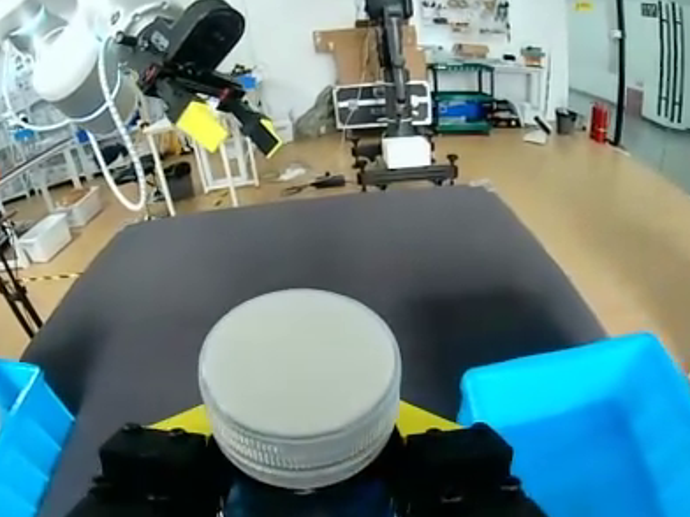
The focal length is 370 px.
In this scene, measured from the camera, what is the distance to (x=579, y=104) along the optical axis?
3737 millimetres

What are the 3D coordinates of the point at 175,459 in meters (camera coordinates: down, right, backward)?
(0.045, -0.037, -0.067)

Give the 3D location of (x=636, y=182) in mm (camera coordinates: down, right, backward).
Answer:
(-665, 2498, -2412)

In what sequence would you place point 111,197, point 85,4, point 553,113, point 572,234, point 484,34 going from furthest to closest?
point 553,113
point 484,34
point 111,197
point 572,234
point 85,4

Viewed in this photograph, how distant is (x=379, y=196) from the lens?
2.001 feet

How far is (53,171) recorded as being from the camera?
3.524 m

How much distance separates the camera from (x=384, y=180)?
7.892ft

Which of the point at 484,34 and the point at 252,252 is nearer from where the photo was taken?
the point at 252,252

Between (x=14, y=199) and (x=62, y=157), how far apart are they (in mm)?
1251

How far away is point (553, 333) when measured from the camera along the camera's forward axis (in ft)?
1.070

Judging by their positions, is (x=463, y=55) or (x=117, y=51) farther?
(x=463, y=55)

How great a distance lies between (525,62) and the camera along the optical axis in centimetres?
367.3

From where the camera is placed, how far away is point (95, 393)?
29.5 centimetres

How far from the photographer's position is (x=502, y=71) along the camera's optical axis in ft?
12.242

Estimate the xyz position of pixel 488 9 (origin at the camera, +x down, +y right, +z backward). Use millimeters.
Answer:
(-2929, 1730, -3430)

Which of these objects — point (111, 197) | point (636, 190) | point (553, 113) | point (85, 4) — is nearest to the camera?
point (85, 4)

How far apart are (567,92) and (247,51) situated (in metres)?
4.031

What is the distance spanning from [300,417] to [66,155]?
3.822m

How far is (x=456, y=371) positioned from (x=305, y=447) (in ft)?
0.882

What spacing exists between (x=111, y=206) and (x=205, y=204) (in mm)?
1020

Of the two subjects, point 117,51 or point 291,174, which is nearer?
point 117,51

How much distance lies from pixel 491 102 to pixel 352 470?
14.068 feet

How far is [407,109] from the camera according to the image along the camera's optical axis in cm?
231.4
